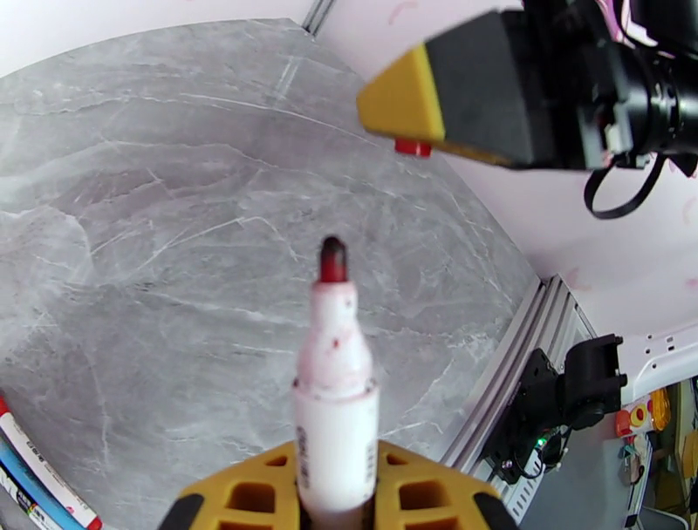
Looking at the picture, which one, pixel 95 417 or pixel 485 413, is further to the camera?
pixel 485 413

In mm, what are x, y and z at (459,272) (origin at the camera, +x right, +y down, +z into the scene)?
(151, -4, 456)

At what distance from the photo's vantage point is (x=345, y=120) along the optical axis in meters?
0.51

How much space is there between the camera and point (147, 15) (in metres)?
0.39

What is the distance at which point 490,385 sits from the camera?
0.39 m

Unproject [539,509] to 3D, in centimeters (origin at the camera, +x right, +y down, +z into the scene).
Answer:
(25.3, 29.9, 33.4)

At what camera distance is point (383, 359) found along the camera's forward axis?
345 millimetres

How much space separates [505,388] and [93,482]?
440 mm

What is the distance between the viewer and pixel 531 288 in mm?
533

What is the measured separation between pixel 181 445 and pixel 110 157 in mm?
286

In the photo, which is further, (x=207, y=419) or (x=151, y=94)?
(x=151, y=94)

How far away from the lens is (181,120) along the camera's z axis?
0.37 m

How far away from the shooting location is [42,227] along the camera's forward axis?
239 mm

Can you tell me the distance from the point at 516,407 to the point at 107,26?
30.86 inches

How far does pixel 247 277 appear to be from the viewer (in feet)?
1.05

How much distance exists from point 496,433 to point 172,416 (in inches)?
12.93

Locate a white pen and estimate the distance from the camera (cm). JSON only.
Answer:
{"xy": [337, 418], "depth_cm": 5.6}

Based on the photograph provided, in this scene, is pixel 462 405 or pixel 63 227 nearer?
pixel 63 227
